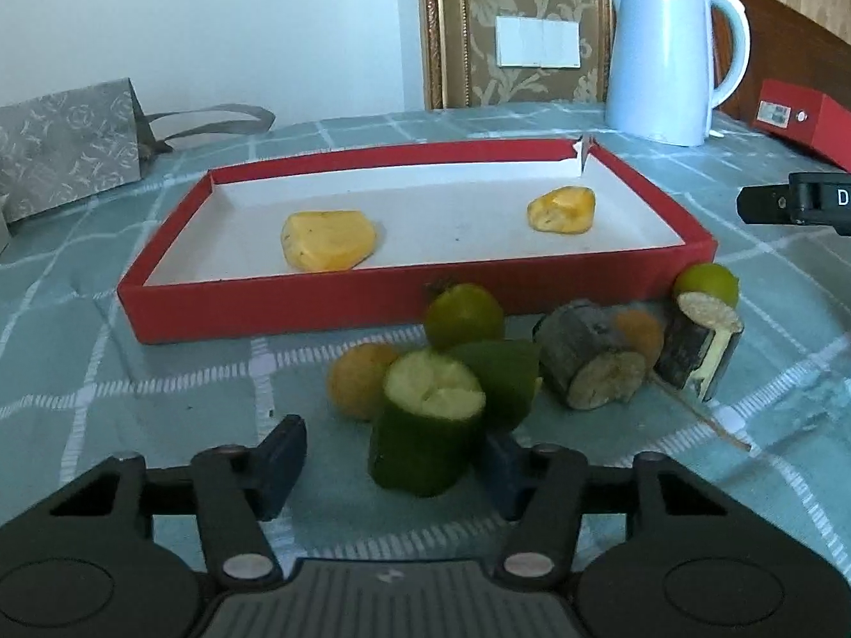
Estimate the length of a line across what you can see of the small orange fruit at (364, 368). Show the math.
Actual size ≈ 3.0 cm
Edges: (341, 413), (378, 342)
Size in the image = √((378 − 341)² + (413 − 342)²) = 80 px
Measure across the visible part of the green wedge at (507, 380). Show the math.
Actual size ≈ 3.2 cm
Edges: (486, 339), (526, 416)
Size in the image = √((526 − 486)² + (416 − 339)²) = 87 px
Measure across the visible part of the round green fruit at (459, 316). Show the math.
Actual size ≈ 3.3 cm
Edges: (423, 324), (501, 307)
Size in the image = √((501 − 423)² + (324 − 307)²) = 80 px
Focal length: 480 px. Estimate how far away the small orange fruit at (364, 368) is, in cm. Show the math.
Depth = focal length × actual size ÷ size in the image = 480 × 3.0 ÷ 80 = 18.0 cm
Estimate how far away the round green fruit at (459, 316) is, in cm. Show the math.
Depth = focal length × actual size ÷ size in the image = 480 × 3.3 ÷ 80 = 19.8 cm
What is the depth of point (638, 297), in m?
0.228
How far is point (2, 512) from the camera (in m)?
0.137
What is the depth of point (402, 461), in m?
0.145
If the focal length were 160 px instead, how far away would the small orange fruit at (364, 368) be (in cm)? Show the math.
Depth = focal length × actual size ÷ size in the image = 160 × 3.0 ÷ 80 = 6.0 cm
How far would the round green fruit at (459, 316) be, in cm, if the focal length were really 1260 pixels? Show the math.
Depth = focal length × actual size ÷ size in the image = 1260 × 3.3 ÷ 80 = 52.0 cm
